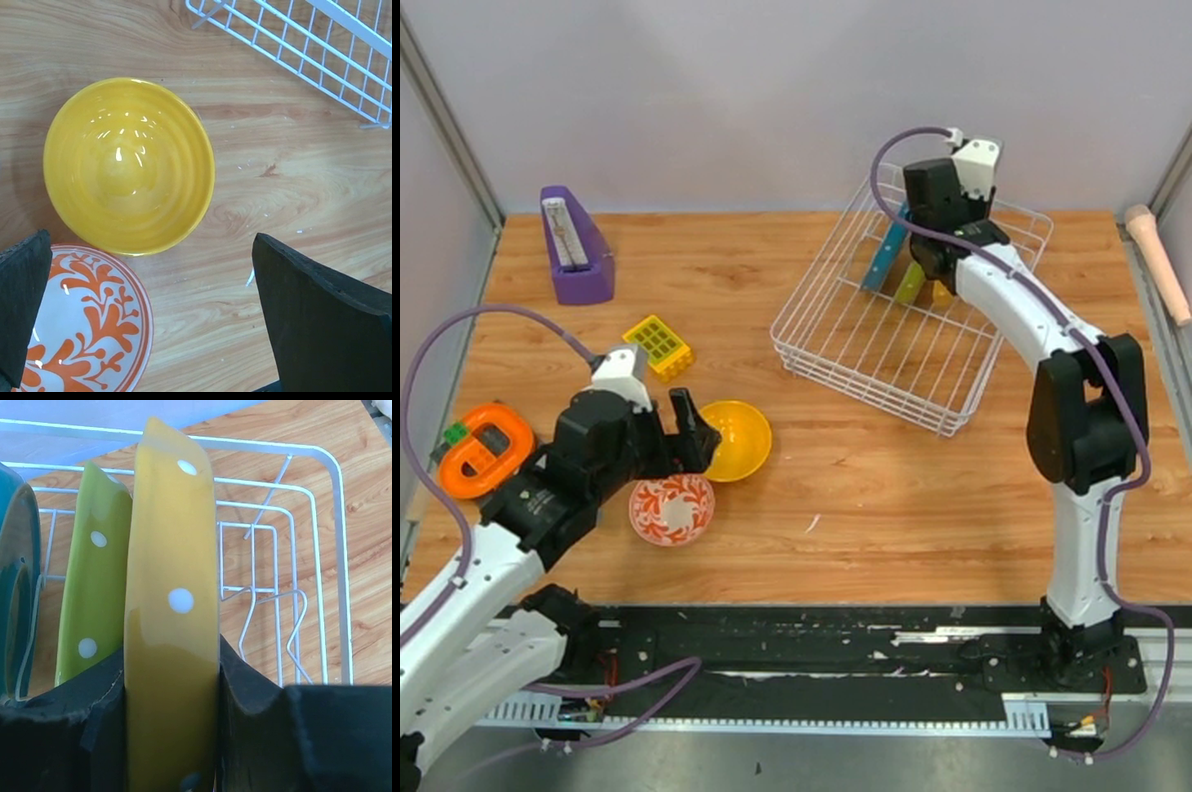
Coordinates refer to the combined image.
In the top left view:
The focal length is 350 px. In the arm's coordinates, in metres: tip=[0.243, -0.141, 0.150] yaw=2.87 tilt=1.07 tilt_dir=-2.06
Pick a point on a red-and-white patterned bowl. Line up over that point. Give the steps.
Red-and-white patterned bowl: pixel (88, 327)
Going straight down, the gripper lands at: (101, 242)
Gap right in the image ≈ 0.001 m
Gap up in the image ≈ -0.062 m
Image right, in the arm's axes = (cos(yaw), sin(yaw)) = (cos(2.87), sin(2.87)) = (-0.963, 0.268)
Image up, in the arm's axes = (-sin(yaw), cos(yaw)) = (-0.268, -0.963)
Move = gap right × image right + gap up × image up = 0.001 × (-0.963, 0.268) + (-0.062) × (-0.268, -0.963) = (0.016, 0.060) m
Goal = tip + move = (0.243, -0.141) + (0.016, 0.060) = (0.259, -0.081) m
Distance to move = √(0.016² + 0.060²) = 0.062 m
Lined up before moving (within 0.02 m)? 0.062 ≥ 0.02, so no
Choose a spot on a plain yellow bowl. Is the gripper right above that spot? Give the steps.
Plain yellow bowl: pixel (129, 163)
Going straight down, the gripper lands at: (101, 242)
Gap right in the image ≈ 0.027 m
Gap up in the image ≈ 0.062 m
Image right, in the arm's axes = (cos(yaw), sin(yaw)) = (cos(2.87), sin(2.87)) = (-0.963, 0.268)
Image up, in the arm's axes = (-sin(yaw), cos(yaw)) = (-0.268, -0.963)
Move = gap right × image right + gap up × image up = 0.027 × (-0.963, 0.268) + 0.062 × (-0.268, -0.963) = (-0.043, -0.052) m
Goal = tip + move = (0.243, -0.141) + (-0.043, -0.052) = (0.200, -0.193) m
Distance to move = √((-0.043)² + (-0.052)²) = 0.067 m
Lined up (within 0.02 m)? 0.067 ≥ 0.02, so no
